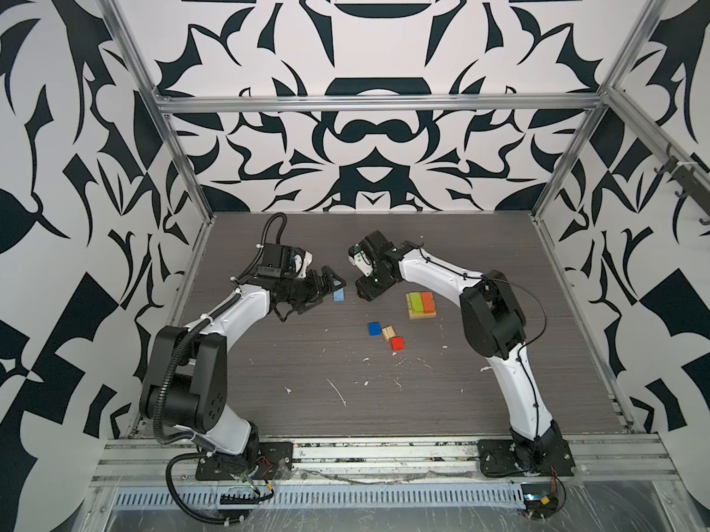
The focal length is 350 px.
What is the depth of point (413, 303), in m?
0.980
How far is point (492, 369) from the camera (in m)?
0.654
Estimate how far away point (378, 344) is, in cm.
93.1
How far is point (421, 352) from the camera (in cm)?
91.4
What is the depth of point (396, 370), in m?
0.886
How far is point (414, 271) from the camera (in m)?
0.710
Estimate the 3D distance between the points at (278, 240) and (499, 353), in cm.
53.8
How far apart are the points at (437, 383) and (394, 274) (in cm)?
31.6
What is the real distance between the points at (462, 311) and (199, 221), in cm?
103.2
